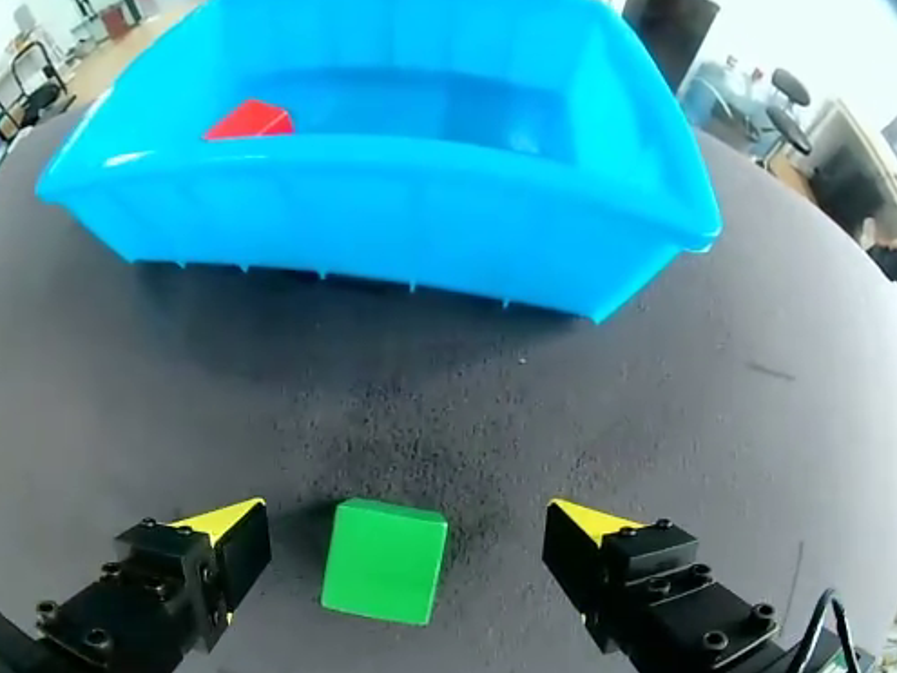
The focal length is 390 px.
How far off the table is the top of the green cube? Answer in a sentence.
The top of the green cube is 1.2 inches above the table.
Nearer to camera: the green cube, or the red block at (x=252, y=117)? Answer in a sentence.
Between the red block at (x=252, y=117) and the green cube, the nearer to the camera turns out to be the green cube.
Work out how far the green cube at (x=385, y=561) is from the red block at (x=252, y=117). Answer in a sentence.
A string stretched from the green cube at (x=385, y=561) to the red block at (x=252, y=117) would measure 6.9 inches.
